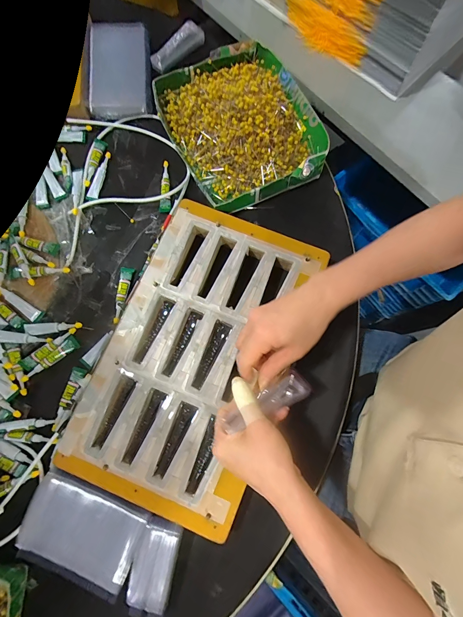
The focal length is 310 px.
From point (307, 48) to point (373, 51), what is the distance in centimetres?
11.4

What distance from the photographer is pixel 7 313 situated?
0.429m

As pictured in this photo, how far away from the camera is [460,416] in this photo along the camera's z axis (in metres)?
0.199

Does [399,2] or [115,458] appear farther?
[399,2]

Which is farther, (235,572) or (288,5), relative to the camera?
(288,5)

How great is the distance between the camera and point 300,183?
1.538ft

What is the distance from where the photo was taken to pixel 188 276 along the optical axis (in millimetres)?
413

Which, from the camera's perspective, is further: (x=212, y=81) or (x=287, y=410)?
(x=212, y=81)

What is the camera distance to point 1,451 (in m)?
0.390

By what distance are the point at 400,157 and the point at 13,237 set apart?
0.597 m

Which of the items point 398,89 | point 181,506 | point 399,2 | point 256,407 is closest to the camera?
point 256,407

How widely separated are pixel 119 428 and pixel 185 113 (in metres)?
0.465

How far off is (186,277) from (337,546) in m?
0.324

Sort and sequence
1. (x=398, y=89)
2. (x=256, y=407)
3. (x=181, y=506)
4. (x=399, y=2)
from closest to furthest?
1. (x=256, y=407)
2. (x=181, y=506)
3. (x=399, y=2)
4. (x=398, y=89)

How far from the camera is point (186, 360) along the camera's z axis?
15.34 inches

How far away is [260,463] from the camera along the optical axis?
28.1cm

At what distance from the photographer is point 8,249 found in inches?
17.29

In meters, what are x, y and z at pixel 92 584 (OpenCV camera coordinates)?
(-0.158, 0.314, 0.349)

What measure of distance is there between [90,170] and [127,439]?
1.321ft

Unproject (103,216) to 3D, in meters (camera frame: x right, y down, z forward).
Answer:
(-0.197, -0.142, 0.471)

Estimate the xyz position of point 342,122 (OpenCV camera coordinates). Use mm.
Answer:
(185, -310, 510)

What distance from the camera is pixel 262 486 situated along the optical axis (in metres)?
0.280

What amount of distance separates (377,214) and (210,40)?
1.736ft
